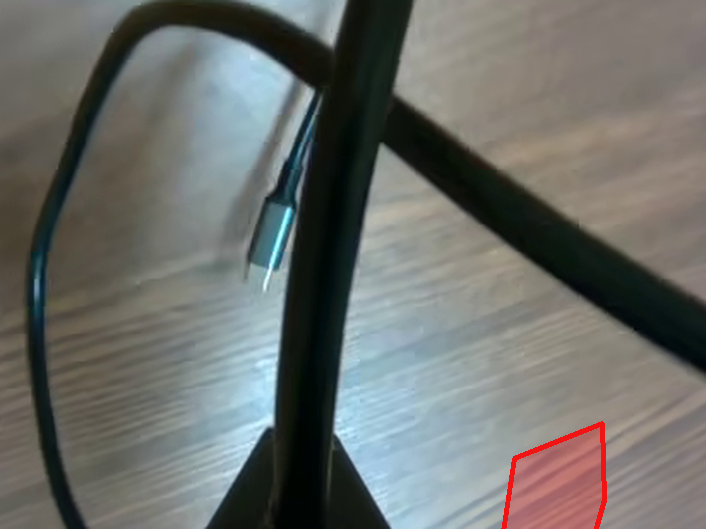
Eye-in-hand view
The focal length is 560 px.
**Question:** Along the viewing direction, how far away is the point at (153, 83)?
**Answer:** Roughly 194 mm.

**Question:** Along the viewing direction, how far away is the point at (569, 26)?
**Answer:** Roughly 234 mm.

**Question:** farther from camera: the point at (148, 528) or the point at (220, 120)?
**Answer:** The point at (148, 528).

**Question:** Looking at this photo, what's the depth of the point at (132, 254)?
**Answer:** Roughly 209 mm.

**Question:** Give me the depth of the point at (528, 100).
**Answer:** Roughly 238 mm.

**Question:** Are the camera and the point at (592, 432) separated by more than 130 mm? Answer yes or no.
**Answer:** Yes.

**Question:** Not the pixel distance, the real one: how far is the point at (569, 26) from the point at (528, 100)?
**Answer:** Roughly 33 mm.

